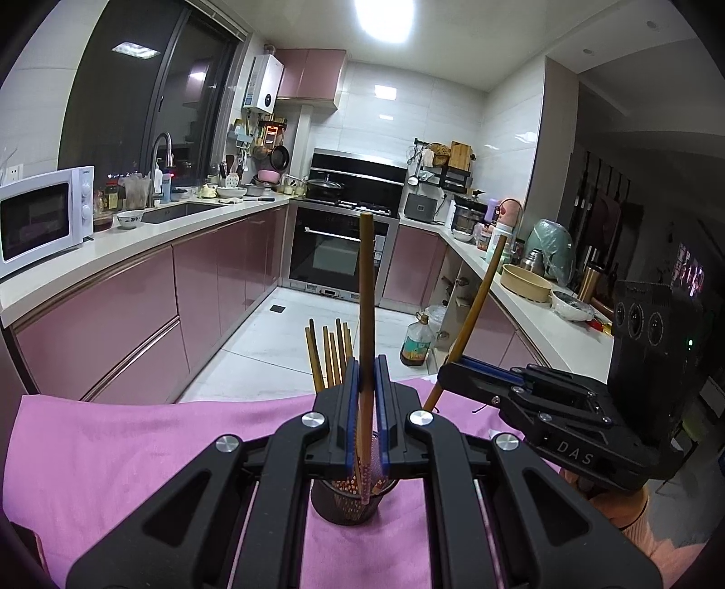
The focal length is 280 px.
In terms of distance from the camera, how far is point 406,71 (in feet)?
6.418

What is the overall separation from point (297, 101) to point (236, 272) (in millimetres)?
1676

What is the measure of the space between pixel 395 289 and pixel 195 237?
1.591 meters

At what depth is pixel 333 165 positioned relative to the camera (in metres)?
2.272

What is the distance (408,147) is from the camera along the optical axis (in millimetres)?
2246

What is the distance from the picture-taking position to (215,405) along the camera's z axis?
12.76 inches

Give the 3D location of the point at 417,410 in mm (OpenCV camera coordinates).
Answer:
(18, 40, 89)

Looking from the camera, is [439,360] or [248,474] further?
[439,360]

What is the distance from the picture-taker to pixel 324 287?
2.294 metres

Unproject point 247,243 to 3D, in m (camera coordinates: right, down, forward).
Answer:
(-0.674, -0.285, 1.504)

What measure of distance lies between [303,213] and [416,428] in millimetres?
2141

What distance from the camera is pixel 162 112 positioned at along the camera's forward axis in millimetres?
1066

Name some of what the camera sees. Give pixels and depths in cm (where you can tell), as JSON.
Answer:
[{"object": "dark mesh holder", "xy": [349, 501]}, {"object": "pink tablecloth", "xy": [136, 444]}, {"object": "single brown chopstick", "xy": [365, 326], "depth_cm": 11.9}]

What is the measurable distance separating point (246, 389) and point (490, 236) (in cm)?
153.5

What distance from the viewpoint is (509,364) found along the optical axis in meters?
0.748

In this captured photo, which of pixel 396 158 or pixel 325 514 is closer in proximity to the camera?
pixel 325 514

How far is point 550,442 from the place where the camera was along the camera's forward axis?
0.324 ft
